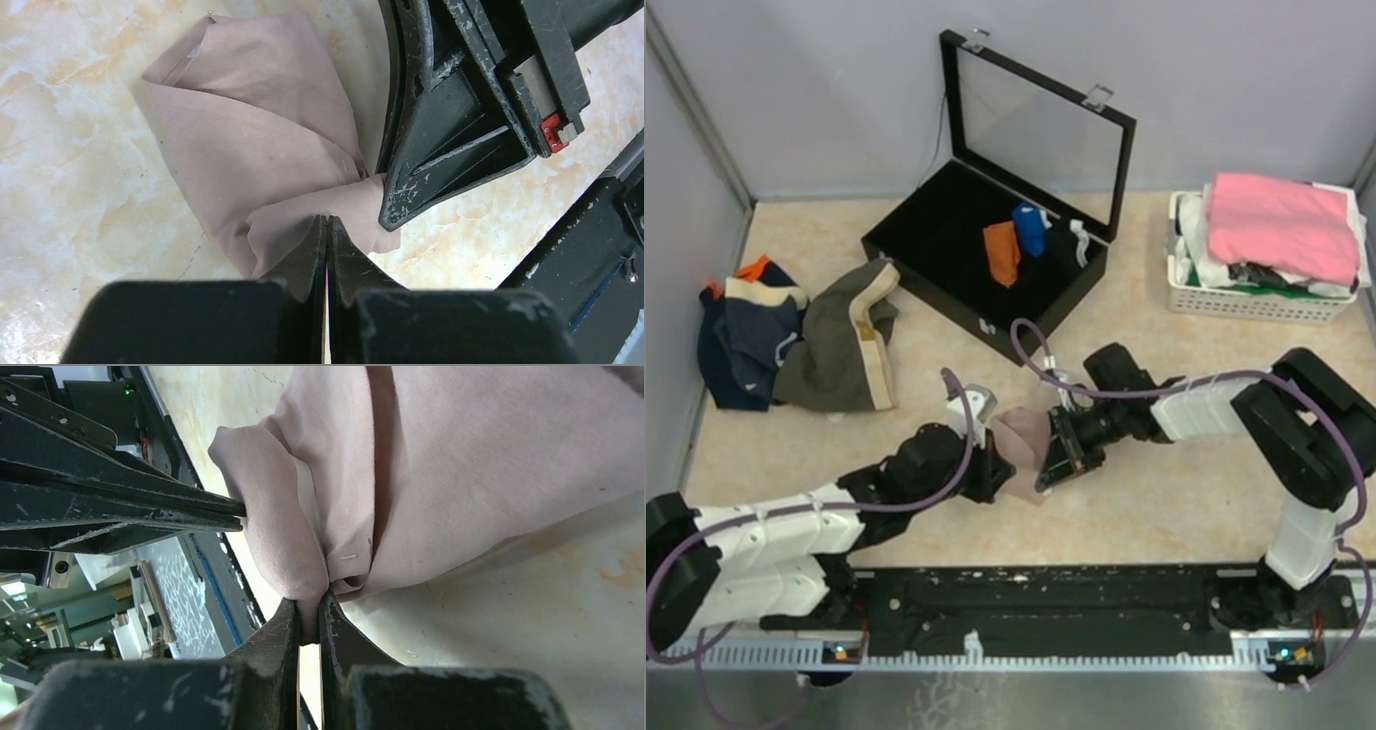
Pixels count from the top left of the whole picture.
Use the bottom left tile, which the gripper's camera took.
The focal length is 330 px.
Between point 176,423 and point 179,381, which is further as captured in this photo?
point 176,423

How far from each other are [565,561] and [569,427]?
3.7 cm

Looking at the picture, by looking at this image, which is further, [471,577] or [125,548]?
[125,548]

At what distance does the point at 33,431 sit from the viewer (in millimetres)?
100

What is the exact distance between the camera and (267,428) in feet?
0.456

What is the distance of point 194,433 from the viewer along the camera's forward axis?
0.860 ft

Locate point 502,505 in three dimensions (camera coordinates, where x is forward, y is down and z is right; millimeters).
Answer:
(66, -9, 36)

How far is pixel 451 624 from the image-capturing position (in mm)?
110

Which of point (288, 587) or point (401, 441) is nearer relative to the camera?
point (401, 441)

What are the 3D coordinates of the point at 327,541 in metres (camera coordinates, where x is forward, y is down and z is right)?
(0.130, -0.003, 0.002)

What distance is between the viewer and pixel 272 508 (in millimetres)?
122

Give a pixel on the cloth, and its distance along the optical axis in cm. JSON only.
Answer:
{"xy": [470, 465], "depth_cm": 6.6}

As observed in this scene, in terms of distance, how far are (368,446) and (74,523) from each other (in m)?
0.097

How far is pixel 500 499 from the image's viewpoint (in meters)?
0.066

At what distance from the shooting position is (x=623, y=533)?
6.8 cm

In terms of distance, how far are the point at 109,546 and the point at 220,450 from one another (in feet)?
0.241

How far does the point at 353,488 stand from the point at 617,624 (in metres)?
0.078

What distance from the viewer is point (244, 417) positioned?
0.186m
